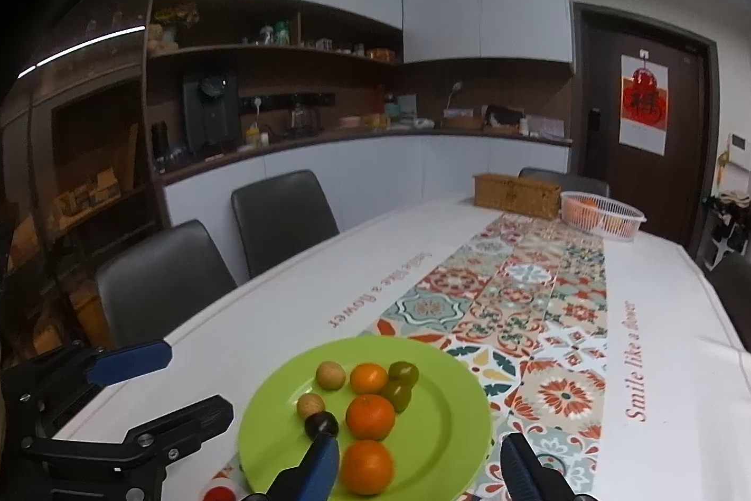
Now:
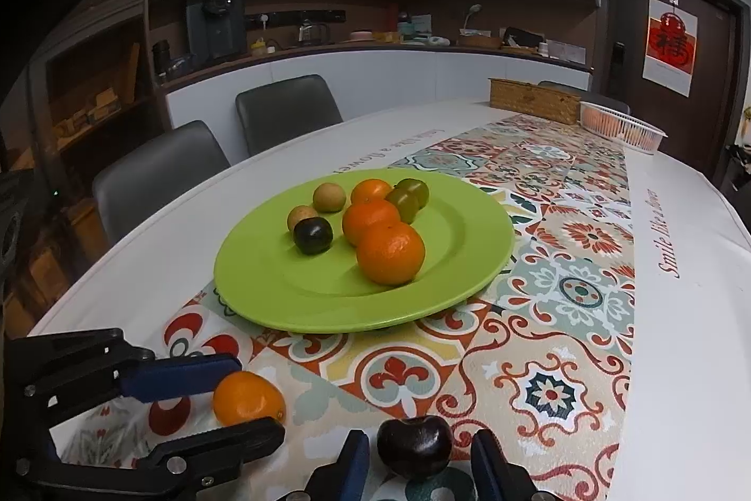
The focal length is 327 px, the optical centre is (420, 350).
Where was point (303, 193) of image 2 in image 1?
[307, 366]
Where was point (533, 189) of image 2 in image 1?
[514, 342]
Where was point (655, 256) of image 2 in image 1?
[623, 401]
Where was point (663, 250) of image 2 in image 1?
[633, 389]
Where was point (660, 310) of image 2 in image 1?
[619, 468]
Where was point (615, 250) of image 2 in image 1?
[585, 407]
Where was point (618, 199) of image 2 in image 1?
[595, 331]
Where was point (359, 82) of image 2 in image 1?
[349, 175]
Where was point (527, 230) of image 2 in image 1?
[506, 402]
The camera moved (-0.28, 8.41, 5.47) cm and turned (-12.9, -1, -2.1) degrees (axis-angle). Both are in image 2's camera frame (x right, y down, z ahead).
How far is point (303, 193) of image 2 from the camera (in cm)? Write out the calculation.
Same point in image 1: (307, 366)
Lens distortion: too large to triangulate
Estimated depth ≈ 26.4 cm
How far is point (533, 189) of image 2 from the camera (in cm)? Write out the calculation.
Same point in image 1: (514, 342)
Lens distortion: too large to triangulate
Estimated depth ≈ 30.5 cm
